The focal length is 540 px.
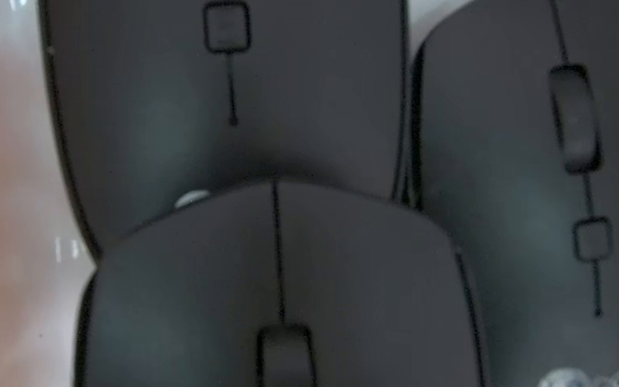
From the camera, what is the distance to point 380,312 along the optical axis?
7.2 cm

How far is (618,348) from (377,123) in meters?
0.058

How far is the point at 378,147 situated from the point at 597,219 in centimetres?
3.9

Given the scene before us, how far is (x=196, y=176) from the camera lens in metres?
0.078

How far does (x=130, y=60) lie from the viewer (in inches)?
2.97

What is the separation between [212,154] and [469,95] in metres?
0.043

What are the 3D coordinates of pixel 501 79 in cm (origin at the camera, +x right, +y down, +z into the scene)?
(3.1, -1.7, 8.9)

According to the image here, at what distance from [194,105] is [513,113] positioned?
5.2 centimetres

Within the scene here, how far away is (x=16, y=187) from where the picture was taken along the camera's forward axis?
0.337 feet

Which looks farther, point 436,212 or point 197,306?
point 436,212

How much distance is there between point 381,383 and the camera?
0.234ft

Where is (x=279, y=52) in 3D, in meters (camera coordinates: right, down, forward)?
(-0.004, -0.019, 0.077)

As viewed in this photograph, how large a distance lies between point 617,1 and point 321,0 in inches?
1.96

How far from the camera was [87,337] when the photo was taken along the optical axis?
0.226 feet

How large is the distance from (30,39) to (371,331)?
0.078 metres

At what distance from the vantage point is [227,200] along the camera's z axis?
72 mm

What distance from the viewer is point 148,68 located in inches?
2.97

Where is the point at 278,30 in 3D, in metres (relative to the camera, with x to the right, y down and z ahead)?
(-0.005, -0.022, 0.077)

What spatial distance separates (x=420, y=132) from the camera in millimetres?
90
